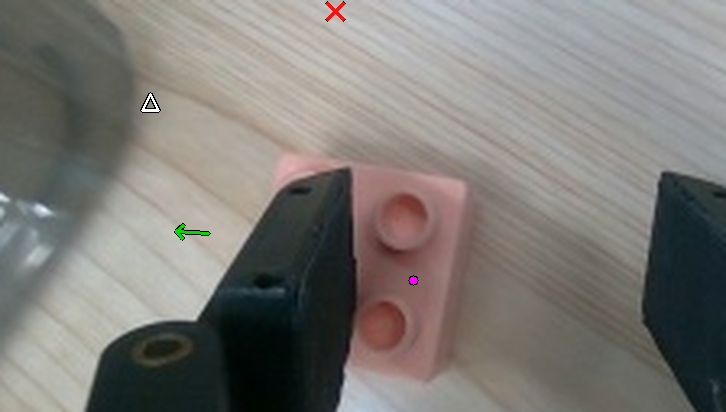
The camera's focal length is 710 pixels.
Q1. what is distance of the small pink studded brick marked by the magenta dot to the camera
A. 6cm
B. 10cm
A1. B. 10cm

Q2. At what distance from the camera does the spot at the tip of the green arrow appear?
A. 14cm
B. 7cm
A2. A. 14cm

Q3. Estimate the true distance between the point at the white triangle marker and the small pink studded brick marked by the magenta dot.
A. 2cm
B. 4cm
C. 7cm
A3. C. 7cm

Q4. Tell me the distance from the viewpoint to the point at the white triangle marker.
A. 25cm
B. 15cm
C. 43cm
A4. B. 15cm

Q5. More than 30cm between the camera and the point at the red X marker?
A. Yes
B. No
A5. B. No

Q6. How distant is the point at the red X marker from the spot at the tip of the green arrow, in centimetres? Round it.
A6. 5cm

